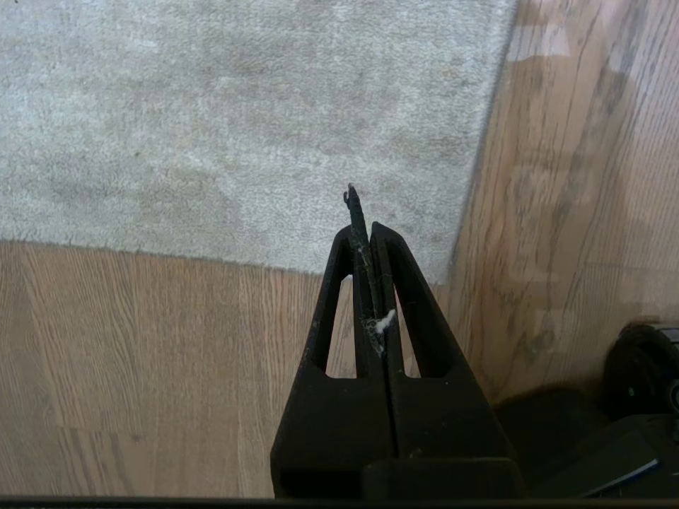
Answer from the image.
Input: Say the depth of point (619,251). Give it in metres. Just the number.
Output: 0.494
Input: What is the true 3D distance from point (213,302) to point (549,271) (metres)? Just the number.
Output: 0.378
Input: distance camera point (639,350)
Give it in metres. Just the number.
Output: 0.484
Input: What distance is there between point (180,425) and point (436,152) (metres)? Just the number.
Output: 0.474
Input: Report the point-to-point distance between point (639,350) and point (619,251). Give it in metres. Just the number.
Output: 0.107
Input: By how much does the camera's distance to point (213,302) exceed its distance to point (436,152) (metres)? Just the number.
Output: 0.084
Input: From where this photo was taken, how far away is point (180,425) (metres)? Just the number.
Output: 0.601
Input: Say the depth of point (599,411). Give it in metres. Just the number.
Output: 0.567
